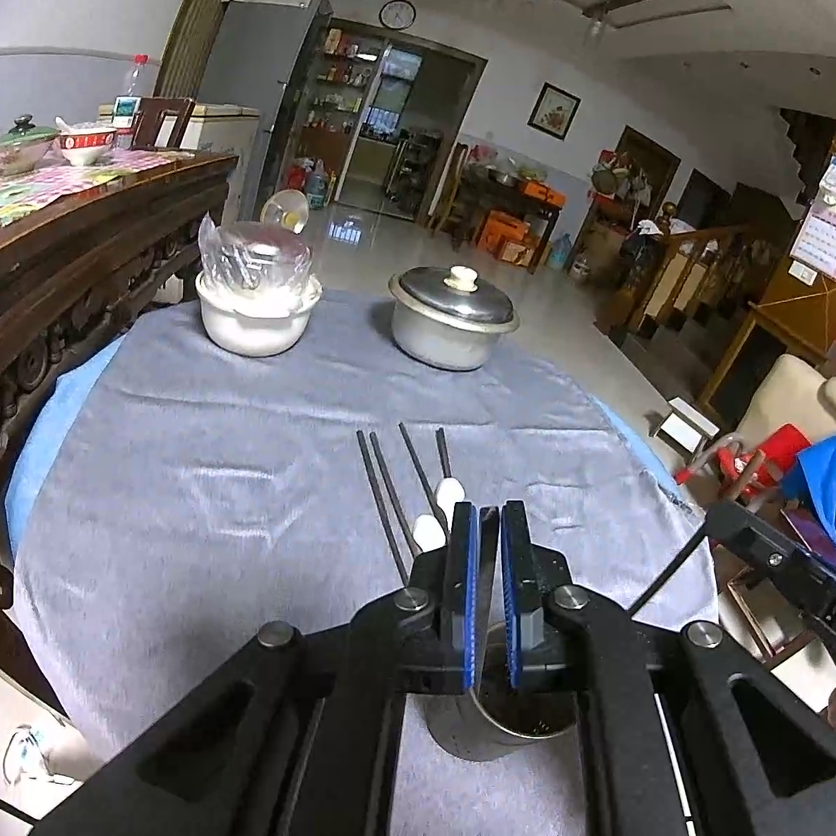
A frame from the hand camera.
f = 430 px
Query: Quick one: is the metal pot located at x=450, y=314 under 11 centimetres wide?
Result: No.
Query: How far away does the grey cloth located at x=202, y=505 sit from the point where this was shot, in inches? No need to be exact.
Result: Around 13 inches.
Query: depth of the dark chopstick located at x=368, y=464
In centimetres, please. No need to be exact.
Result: Around 45 centimetres.
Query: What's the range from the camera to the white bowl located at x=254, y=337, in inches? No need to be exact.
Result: Around 20 inches.
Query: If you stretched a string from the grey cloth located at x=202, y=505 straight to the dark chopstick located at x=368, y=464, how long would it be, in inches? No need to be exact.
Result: Around 7 inches.
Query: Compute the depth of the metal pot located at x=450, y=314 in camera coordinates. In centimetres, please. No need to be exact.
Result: Around 62 centimetres.
